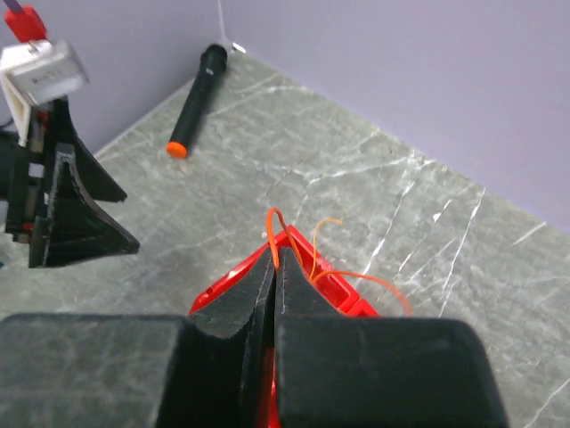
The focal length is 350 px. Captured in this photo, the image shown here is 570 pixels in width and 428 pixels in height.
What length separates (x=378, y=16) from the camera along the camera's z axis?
1.523 feet

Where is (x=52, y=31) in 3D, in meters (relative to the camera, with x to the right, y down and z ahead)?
(-0.335, -0.253, 0.485)

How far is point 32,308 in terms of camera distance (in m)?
0.48

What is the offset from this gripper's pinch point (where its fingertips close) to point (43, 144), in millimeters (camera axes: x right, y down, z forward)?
(-180, -69, 109)

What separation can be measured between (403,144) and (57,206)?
1.616ft

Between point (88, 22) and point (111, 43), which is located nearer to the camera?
point (88, 22)

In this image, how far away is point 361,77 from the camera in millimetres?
555

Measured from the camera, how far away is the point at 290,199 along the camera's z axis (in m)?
0.54

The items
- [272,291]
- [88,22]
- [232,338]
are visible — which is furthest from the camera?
[88,22]

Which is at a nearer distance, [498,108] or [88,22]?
[498,108]

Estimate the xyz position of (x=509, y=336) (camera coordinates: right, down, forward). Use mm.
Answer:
(271, 154, 430)

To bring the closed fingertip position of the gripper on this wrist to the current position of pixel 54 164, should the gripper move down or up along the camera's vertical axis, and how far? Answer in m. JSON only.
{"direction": "up", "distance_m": 0.053}

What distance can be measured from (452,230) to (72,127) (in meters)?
0.48

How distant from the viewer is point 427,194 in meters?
0.53

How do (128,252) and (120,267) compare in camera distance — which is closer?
(128,252)

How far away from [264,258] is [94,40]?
0.58 meters

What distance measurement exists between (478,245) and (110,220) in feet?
1.51

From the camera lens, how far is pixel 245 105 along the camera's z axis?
25.11 inches

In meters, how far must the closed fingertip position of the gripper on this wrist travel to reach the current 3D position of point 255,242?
0.36

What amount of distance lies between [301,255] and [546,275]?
333mm

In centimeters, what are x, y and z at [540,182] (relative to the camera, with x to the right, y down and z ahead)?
(33.6, -4.0, 46.8)

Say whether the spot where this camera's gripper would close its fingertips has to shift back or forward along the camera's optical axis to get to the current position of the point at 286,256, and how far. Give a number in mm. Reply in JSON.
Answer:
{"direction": "back", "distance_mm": 20}

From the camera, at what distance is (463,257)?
1.580 ft

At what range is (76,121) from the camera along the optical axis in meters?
0.58

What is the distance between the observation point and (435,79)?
471mm

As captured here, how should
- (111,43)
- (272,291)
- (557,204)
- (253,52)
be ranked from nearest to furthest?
(272,291)
(557,204)
(111,43)
(253,52)
